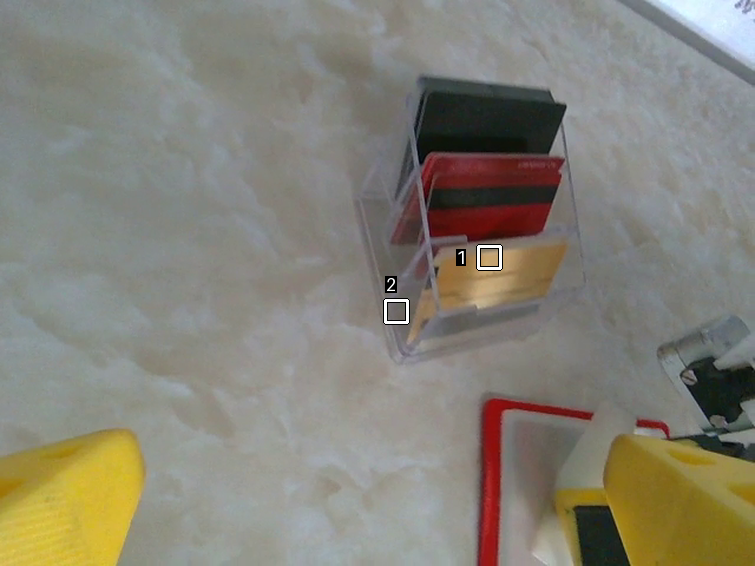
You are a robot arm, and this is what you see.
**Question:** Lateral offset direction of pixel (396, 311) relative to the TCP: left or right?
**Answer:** right

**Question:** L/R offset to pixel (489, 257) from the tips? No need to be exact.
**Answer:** right 6 cm

